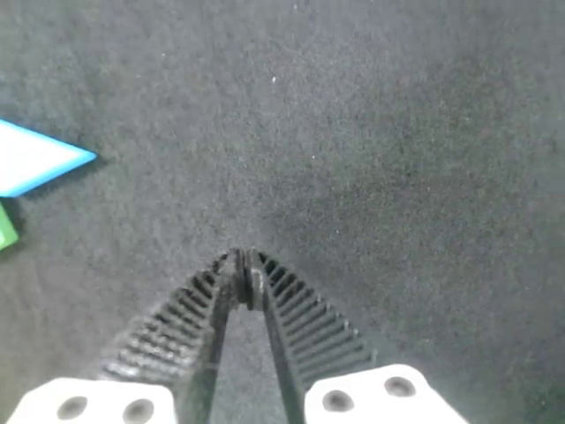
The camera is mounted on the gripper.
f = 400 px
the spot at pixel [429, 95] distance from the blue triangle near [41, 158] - 13.8 cm
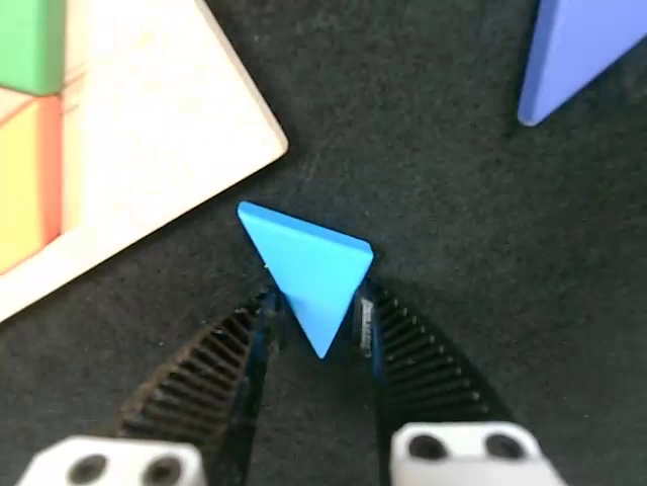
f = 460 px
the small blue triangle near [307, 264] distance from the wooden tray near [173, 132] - 4.5 cm
